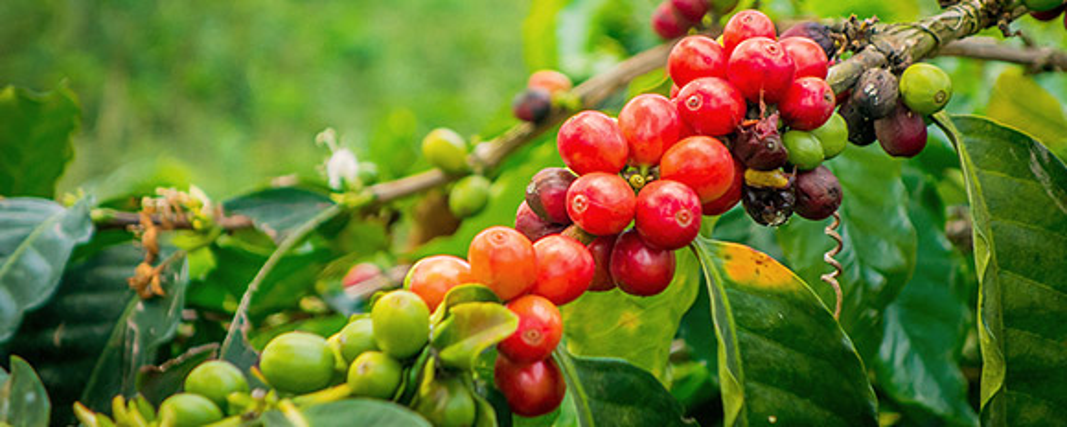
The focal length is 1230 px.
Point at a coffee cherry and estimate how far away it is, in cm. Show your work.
Pixel: (699, 166)
Edges: (665, 155), (733, 177)
Size in pixels = √((733 − 665)² + (177 − 155)²) = 71 px
Physical size ≈ 1.6 cm
Distance from the camera = focal length × physical size ÷ size in pixels = 1230 × 1.6 ÷ 71 = 27.7 cm
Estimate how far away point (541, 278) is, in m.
0.26
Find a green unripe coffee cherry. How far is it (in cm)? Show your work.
Pixel: (297, 363)
Edges: (260, 361), (332, 365)
Size in pixels = √((332 − 260)² + (365 − 361)²) = 72 px
Physical size ≈ 1.4 cm
Distance from the camera = focal length × physical size ÷ size in pixels = 1230 × 1.4 ÷ 72 = 23.9 cm
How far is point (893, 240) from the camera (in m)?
0.37
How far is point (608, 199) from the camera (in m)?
0.26
